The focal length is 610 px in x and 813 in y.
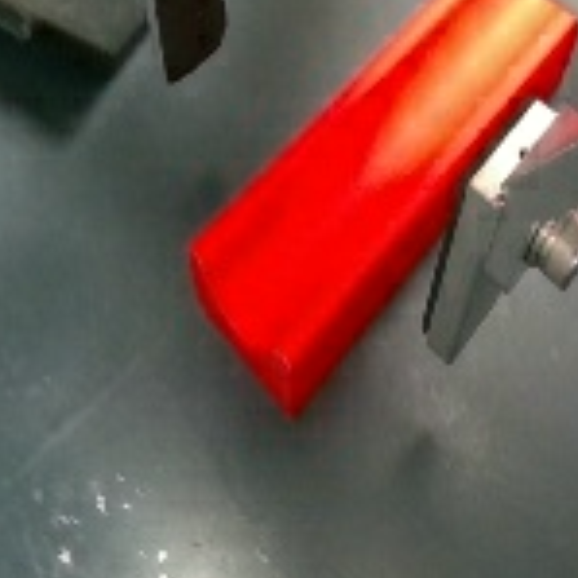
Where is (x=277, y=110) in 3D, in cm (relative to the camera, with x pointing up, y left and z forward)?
(4.6, 0.4, 20.8)

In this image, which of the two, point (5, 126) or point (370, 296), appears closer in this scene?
point (370, 296)

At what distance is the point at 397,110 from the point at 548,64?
5.3 cm

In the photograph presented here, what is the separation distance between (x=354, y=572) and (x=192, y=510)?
0.137ft

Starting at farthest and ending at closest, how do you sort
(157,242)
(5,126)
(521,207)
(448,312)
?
(5,126) > (157,242) > (448,312) > (521,207)

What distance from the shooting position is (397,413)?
0.162 m

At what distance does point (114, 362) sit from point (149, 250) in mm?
30

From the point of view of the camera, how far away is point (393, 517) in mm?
151

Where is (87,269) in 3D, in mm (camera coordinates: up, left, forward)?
(4, 61, 183)

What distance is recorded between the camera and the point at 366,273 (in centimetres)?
15.5

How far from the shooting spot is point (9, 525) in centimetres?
15.2

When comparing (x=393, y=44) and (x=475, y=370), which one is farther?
(x=393, y=44)

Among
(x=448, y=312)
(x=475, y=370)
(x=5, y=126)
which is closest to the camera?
(x=448, y=312)

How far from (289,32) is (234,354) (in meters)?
0.102

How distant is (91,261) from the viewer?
18.4 cm

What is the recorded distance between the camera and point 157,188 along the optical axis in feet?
0.641

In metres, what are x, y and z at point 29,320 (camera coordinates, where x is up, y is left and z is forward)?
(-0.007, 0.076, 0.176)

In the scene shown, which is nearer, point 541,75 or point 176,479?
point 176,479

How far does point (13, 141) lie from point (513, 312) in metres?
0.167

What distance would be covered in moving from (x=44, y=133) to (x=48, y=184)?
0.018 m

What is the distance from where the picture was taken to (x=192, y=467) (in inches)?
6.19

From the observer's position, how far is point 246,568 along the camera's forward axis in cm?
14.6

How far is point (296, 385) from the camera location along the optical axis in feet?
0.497
